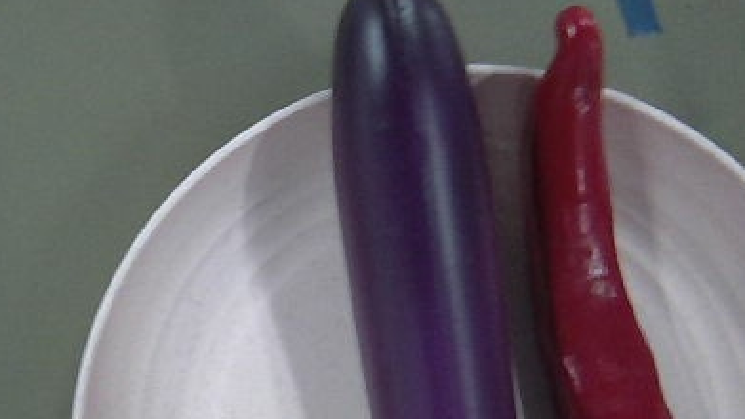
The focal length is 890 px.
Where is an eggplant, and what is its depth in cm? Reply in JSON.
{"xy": [414, 193], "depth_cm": 22.1}
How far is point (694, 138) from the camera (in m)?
0.245
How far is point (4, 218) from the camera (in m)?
0.272
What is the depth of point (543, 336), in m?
0.254
